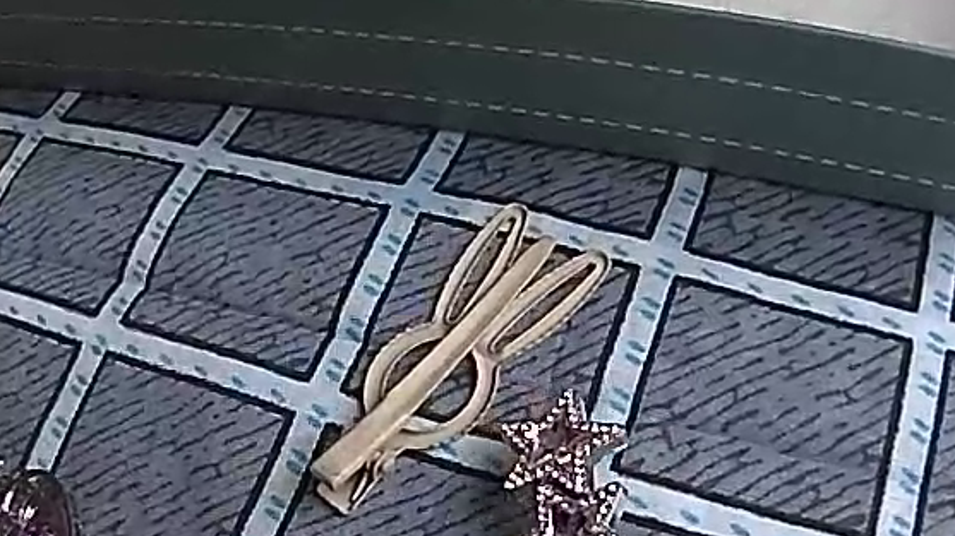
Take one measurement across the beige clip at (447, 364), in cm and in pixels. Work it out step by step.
True size ≈ 5.3 cm
Edge pixels: (328, 505), (554, 240)
Size in the image = √((554 - 328)² + (505 - 240)²) = 348 px
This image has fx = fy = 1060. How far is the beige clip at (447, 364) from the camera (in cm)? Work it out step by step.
Depth = focal length · true size / size in the image = 1060 · 5.3 / 348 = 16.1 cm
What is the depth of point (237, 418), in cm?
15.6
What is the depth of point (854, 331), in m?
0.156
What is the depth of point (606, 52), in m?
0.152
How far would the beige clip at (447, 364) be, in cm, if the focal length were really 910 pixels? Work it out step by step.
Depth = focal length · true size / size in the image = 910 · 5.3 / 348 = 13.9 cm
